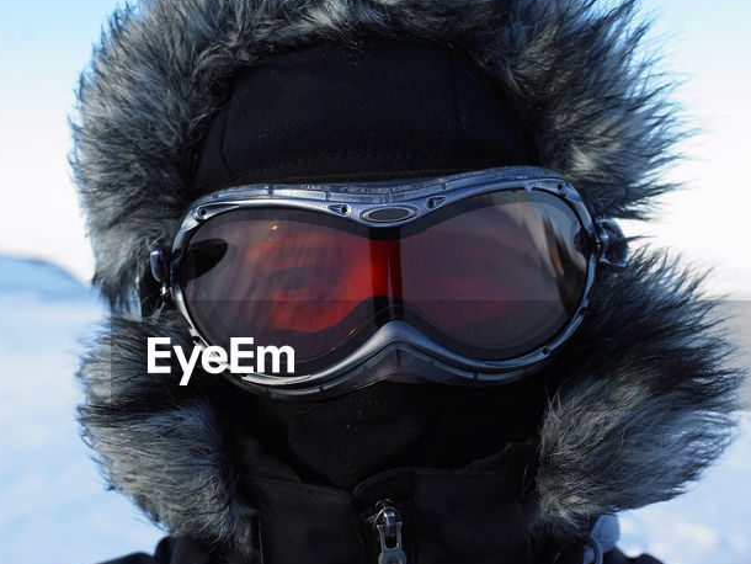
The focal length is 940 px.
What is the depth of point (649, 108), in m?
0.42
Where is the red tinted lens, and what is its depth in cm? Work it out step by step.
Position in the image: (388, 277)
Endpoints: (180, 283), (587, 269)
Span in the image = sqrt((587 - 180)^2 + (283 - 269)^2) = 407 px
Actual span ≈ 16.9 cm
Distance from the camera = focal length * actual span / span in the image = 940 * 16.9 / 407 = 39.0 cm
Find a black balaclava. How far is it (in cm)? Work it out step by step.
Position in the image: (371, 144)
Endpoints: (352, 46), (393, 466)
Span in the image = sqrt((393 - 352)^2 + (466 - 46)^2) = 422 px
Actual span ≈ 17.5 cm
Distance from the camera = focal length * actual span / span in the image = 940 * 17.5 / 422 = 39.0 cm
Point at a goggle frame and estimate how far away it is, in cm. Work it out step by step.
Position in the image: (398, 214)
Endpoints: (152, 276), (624, 262)
Span in the image = sqrt((624 - 152)^2 + (276 - 262)^2) = 472 px
Actual span ≈ 19.3 cm
Distance from the camera = focal length * actual span / span in the image = 940 * 19.3 / 472 = 38.4 cm
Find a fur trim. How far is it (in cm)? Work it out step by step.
Position in the image: (550, 83)
Endpoints: (111, 21), (735, 389)
Span in the image = sqrt((735 - 111)^2 + (389 - 21)^2) = 724 px
Actual span ≈ 31.5 cm
Distance from the camera = focal length * actual span / span in the image = 940 * 31.5 / 724 = 40.9 cm
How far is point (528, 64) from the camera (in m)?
0.40
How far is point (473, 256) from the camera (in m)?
0.39
